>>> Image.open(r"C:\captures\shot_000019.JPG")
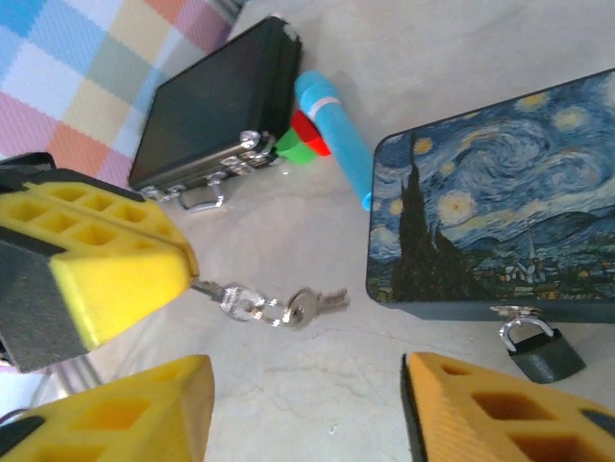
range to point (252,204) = 48.7 cm
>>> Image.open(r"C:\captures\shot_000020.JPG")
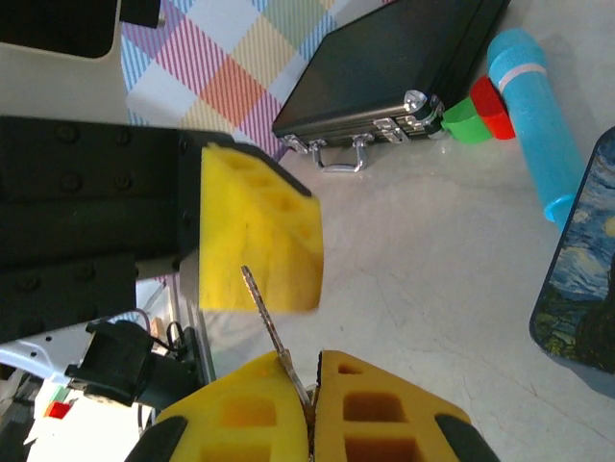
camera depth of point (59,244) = 12.0 cm
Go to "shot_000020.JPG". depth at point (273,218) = 10.1 cm
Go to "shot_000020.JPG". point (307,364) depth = 8.2 cm
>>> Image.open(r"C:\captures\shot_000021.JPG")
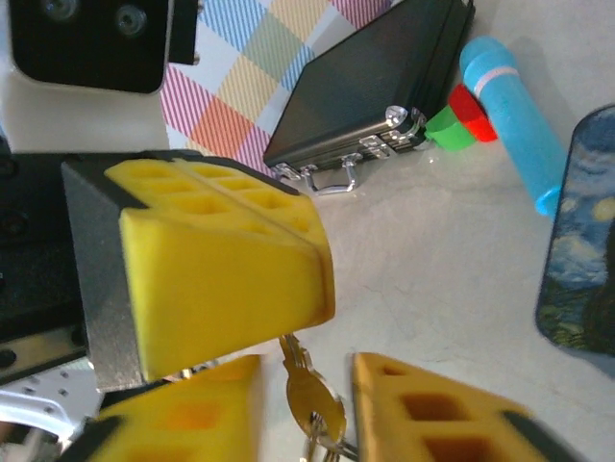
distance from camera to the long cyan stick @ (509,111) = 29.6 cm
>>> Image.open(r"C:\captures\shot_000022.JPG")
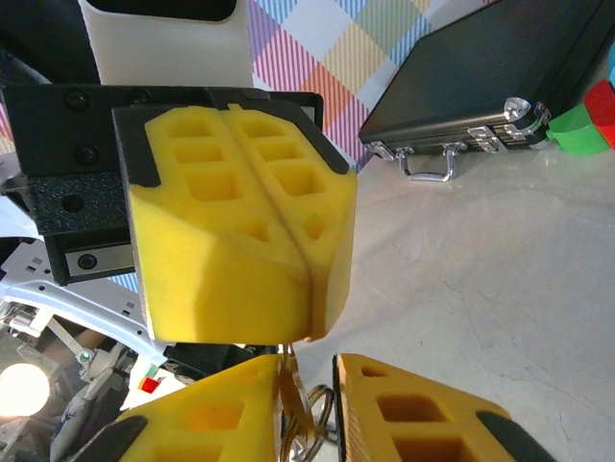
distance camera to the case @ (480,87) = 39.3 cm
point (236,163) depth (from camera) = 8.2 cm
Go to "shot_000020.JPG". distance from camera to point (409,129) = 39.6 cm
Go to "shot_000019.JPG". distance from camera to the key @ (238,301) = 13.7 cm
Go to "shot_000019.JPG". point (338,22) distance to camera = 50.8 cm
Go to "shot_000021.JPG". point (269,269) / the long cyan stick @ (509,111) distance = 30.1 cm
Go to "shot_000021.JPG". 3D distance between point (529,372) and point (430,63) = 30.9 cm
